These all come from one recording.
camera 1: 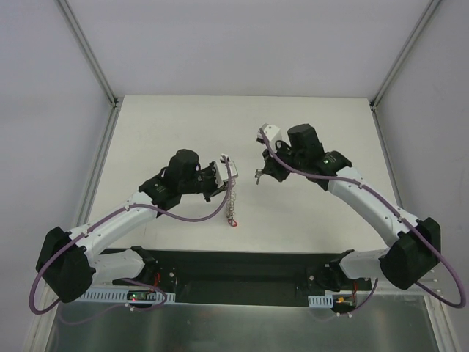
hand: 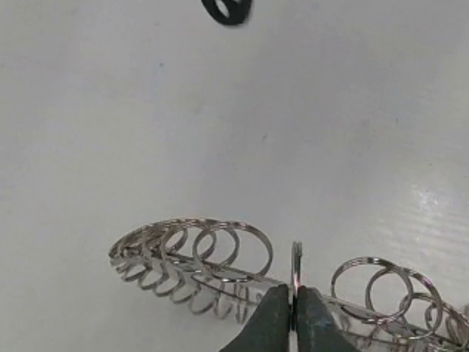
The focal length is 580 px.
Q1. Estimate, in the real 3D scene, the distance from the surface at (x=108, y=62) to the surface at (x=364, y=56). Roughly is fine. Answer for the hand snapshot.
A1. 15 centimeters

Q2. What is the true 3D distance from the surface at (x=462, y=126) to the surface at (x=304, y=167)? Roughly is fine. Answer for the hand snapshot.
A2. 9 centimeters

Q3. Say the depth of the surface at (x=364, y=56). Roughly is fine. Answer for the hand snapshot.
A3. 33 centimeters

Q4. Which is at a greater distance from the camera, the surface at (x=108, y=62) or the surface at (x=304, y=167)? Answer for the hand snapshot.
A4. the surface at (x=108, y=62)

